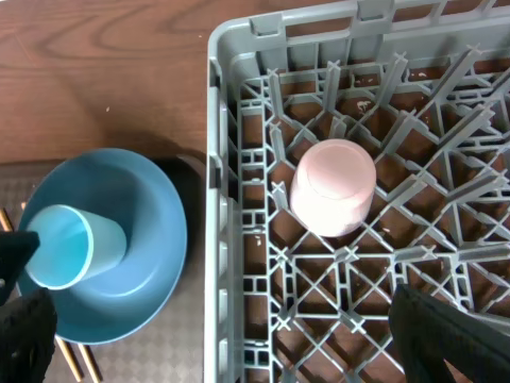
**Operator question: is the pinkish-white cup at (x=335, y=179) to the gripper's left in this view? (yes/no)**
No.

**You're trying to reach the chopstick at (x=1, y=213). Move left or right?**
Left.

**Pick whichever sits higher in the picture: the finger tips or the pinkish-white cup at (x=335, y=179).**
The pinkish-white cup at (x=335, y=179).

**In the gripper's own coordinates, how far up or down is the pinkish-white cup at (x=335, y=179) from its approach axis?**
2.7 centimetres down.

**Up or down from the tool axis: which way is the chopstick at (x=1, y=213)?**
Down.

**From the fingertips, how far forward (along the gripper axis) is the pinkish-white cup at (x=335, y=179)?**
16.3 centimetres.

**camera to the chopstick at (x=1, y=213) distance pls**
44.7 centimetres.

